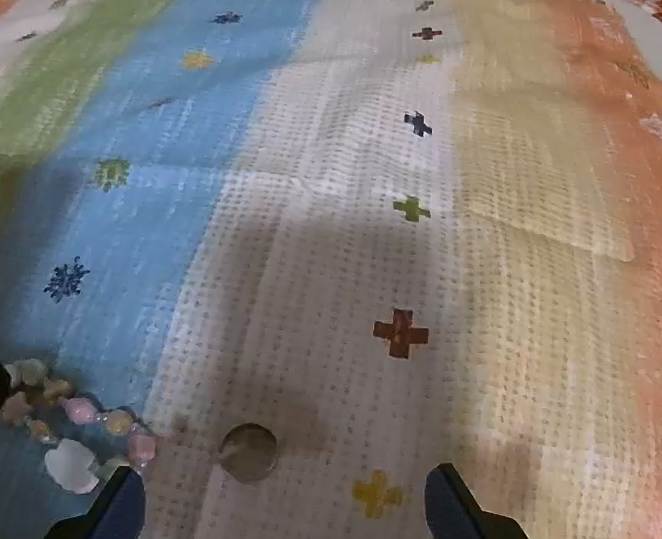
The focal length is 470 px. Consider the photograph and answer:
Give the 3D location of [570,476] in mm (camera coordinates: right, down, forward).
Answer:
(88, 69, 140)

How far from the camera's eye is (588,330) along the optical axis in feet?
0.57

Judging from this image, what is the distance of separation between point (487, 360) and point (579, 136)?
16.9 centimetres

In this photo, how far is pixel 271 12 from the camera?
0.31 metres

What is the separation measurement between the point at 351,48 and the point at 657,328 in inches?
9.16

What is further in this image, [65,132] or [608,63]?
[608,63]

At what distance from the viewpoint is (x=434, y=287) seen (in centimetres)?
17.8

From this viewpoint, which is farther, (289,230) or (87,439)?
(289,230)

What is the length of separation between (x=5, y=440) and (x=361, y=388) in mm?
137

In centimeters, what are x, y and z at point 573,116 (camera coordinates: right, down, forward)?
(15.1, -10.2, 25.7)

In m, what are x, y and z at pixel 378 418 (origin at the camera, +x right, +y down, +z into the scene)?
(0.016, 0.049, 0.149)

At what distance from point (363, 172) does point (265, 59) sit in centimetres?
11.6

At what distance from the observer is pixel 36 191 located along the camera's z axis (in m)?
0.21

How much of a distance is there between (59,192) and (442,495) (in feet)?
0.71

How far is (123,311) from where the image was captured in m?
0.17

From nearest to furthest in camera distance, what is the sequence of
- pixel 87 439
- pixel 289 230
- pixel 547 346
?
pixel 87 439 < pixel 547 346 < pixel 289 230

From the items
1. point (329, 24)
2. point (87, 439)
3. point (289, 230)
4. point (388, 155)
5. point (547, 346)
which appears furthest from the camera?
point (329, 24)

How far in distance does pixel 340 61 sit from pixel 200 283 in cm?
16.5

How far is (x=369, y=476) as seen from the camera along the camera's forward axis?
0.14 m

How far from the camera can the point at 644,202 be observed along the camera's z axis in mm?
220

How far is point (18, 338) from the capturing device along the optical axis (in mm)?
162

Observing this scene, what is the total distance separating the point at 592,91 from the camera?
0.929 ft

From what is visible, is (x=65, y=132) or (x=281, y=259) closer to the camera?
(x=281, y=259)
